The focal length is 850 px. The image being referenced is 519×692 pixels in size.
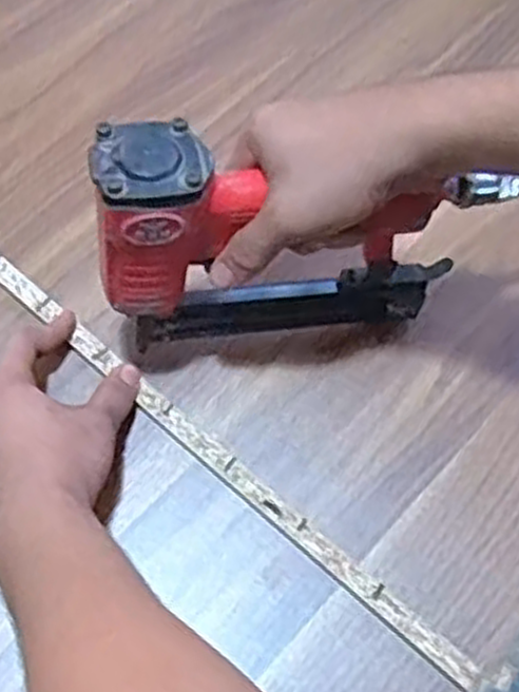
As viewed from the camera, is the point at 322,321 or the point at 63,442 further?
the point at 322,321

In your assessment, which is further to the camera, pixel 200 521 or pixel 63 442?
pixel 200 521

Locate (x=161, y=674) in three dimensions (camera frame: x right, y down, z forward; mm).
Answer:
(-34, 113, 287)

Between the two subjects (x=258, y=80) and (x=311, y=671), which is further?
(x=258, y=80)

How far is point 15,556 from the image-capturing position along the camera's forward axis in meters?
0.406

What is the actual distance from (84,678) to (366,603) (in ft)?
0.851

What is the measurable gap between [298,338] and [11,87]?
321mm

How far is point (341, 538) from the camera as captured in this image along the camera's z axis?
0.537 m

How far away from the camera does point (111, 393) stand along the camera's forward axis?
0.537 metres

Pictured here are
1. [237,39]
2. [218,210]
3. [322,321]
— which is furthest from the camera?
[237,39]

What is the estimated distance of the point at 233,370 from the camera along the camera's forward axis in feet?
1.928

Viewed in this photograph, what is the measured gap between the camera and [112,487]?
545mm

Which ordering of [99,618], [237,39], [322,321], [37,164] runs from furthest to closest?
[237,39]
[37,164]
[322,321]
[99,618]

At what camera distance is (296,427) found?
0.572m

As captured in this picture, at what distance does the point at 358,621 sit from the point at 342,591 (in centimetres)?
2.0

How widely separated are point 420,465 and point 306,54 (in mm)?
366

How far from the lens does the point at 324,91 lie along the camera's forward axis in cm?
71.4

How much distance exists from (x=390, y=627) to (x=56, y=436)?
23.2 centimetres

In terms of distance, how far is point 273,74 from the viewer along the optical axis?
713 mm

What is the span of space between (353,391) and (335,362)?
0.025 m

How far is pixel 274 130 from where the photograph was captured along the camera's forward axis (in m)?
0.455

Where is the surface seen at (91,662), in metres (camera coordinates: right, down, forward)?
(-0.062, 0.116, 0.303)

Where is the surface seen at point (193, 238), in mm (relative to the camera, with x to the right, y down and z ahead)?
(-37, -59, 466)
